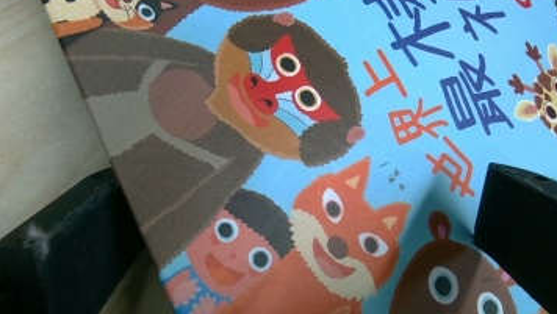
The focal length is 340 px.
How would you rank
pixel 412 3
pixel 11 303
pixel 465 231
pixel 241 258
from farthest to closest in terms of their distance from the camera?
pixel 412 3 > pixel 465 231 > pixel 241 258 > pixel 11 303

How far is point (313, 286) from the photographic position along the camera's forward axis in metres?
0.076

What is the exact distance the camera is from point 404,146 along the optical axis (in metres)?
0.095

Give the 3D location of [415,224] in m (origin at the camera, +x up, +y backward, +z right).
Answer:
(-0.018, -0.089, 0.036)

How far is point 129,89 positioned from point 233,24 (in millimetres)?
32

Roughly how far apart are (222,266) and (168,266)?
0.036ft

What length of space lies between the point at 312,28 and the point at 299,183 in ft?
0.147

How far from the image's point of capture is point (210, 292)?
0.069m

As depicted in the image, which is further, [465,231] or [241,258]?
[465,231]

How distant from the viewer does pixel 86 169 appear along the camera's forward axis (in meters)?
0.098

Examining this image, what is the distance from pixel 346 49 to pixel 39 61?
92 millimetres

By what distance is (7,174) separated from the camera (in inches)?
3.60

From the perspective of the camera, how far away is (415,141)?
9.6 cm

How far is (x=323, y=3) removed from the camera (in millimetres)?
98

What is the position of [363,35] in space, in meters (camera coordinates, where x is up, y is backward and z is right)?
(0.037, -0.100, 0.026)

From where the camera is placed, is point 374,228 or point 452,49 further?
point 452,49

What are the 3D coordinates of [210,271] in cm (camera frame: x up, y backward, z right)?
(-2.3, -7.0, -1.4)

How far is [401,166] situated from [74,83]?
10.0 cm

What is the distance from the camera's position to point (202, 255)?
0.070 m

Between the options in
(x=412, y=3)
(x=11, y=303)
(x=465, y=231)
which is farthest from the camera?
(x=412, y=3)

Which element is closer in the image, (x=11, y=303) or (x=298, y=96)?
(x=11, y=303)

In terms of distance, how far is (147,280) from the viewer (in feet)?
0.286

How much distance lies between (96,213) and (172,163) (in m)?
0.017
